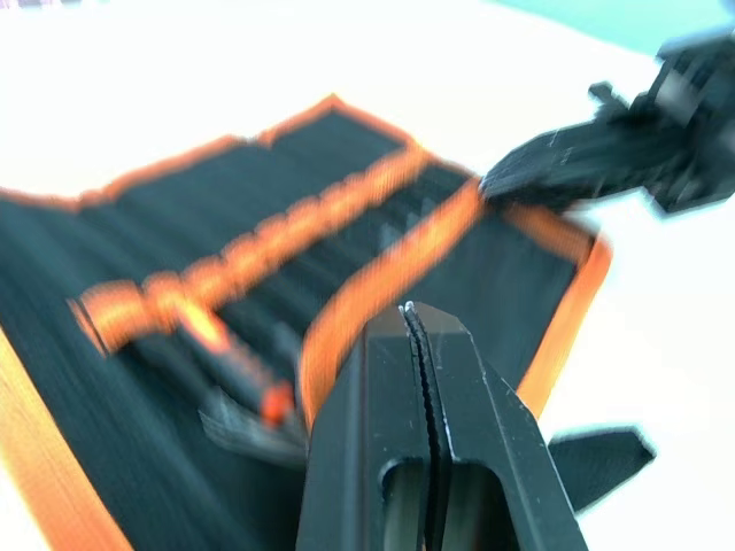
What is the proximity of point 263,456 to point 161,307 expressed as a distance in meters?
0.050

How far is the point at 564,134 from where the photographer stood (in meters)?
0.178

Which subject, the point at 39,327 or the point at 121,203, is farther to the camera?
the point at 121,203

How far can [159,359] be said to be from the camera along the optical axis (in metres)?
0.108

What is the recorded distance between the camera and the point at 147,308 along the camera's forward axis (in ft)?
0.385

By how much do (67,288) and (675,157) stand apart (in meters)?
0.206

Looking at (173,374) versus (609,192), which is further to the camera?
(609,192)

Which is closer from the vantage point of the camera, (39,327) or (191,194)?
(39,327)

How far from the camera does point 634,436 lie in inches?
4.66

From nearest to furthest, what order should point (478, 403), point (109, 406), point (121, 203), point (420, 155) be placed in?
point (478, 403)
point (109, 406)
point (121, 203)
point (420, 155)

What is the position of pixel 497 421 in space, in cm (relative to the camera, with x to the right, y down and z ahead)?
(1.8, 2.0, 6.1)

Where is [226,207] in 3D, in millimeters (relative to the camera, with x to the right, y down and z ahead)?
(-49, -23, 156)

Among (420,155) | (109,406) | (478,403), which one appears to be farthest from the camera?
(420,155)

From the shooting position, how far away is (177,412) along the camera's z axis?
101 mm

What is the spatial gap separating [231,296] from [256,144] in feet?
0.295

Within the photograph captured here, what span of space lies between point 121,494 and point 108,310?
4.8 cm

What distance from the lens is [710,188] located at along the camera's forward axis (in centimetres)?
17.0

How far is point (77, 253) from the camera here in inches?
5.04

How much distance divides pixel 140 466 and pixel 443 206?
14.2cm

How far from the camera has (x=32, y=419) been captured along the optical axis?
95 millimetres

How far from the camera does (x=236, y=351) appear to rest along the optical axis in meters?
0.112

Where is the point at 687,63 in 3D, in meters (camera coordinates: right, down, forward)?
(0.115, -0.076, 0.159)
